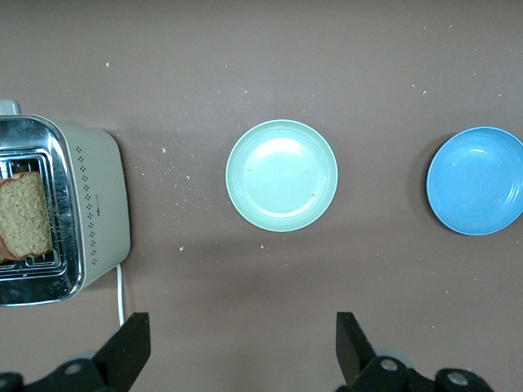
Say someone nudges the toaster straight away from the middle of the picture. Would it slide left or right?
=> left
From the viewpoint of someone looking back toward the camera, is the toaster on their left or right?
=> right
